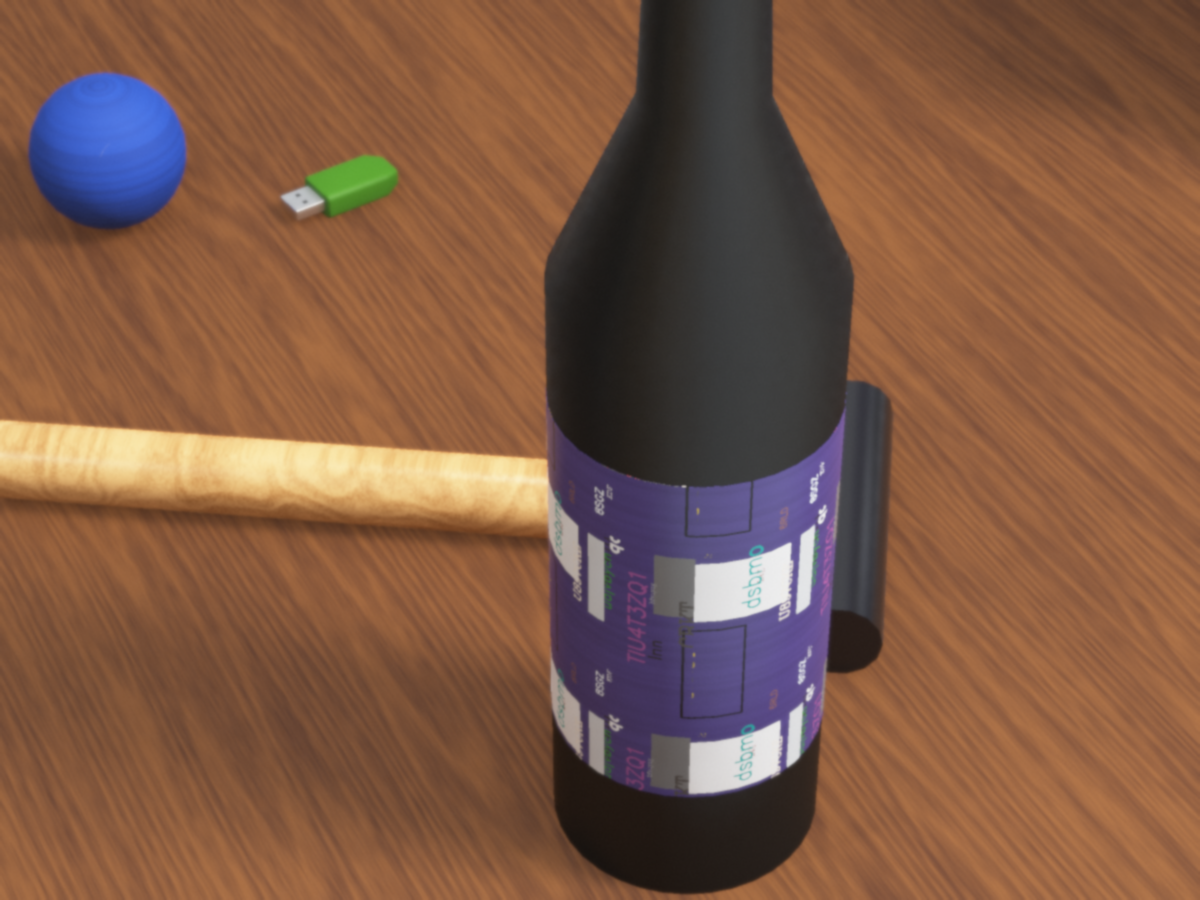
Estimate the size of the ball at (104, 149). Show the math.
Actual size ≈ 5.6 cm
Edge pixels: (51, 95), (162, 207)
Size in pixels = √((162 − 51)² + (207 − 95)²) = 158 px
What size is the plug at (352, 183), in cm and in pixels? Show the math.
Actual size ≈ 4.5 cm
Edge pixels: (285, 209), (394, 168)
Size in pixels = √((394 − 285)² + (209 − 168)²) = 116 px
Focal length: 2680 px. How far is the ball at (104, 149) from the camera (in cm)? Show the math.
Depth = focal length × actual size / size in pixels = 2680 × 5.6 / 158 = 95.0 cm
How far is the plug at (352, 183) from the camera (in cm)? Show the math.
Depth = focal length × actual size / size in pixels = 2680 × 4.5 / 116 = 104.0 cm
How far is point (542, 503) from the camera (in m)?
0.843
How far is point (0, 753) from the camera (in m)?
0.788
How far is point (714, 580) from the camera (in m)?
0.670
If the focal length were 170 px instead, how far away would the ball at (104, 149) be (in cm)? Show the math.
Depth = focal length × actual size / size in pixels = 170 × 5.6 / 158 = 6.0 cm
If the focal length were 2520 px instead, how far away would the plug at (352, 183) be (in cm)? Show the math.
Depth = focal length × actual size / size in pixels = 2520 × 4.5 / 116 = 97.8 cm
